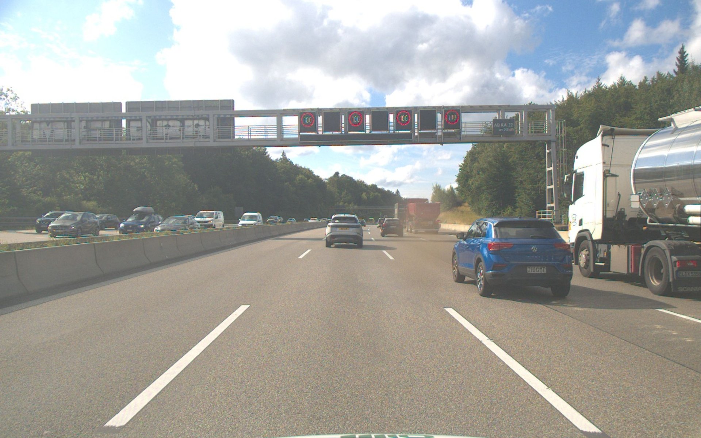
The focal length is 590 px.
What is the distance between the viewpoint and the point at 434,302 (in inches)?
427

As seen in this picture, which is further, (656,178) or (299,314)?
(656,178)

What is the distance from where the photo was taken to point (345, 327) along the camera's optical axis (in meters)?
8.24

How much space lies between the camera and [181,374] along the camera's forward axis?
18.8ft

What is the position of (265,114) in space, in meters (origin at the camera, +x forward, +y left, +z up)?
(47.47, 7.31, 7.77)

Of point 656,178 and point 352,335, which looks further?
point 656,178

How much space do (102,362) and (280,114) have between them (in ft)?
143

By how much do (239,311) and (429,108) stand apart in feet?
128

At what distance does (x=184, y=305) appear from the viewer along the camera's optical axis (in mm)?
10140

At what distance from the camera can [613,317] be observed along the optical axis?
9287 mm

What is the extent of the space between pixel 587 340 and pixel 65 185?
251 feet

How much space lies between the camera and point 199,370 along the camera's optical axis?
19.3 feet

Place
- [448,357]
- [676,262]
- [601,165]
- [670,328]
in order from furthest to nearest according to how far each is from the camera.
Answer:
[601,165] > [676,262] > [670,328] > [448,357]

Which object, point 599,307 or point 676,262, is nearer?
point 599,307

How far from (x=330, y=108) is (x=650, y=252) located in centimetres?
3567

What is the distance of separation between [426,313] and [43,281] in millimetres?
7646

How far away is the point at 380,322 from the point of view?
28.4ft

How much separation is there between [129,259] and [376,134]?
32093mm

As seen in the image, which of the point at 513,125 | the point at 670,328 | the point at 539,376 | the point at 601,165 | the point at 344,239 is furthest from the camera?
the point at 513,125

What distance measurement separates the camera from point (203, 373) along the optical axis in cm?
577

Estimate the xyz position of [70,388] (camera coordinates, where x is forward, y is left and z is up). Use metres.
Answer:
(5.13, 2.48, -1.44)

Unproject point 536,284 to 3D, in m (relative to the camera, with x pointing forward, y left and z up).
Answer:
(10.05, -3.08, -1.12)

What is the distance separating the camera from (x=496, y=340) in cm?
742
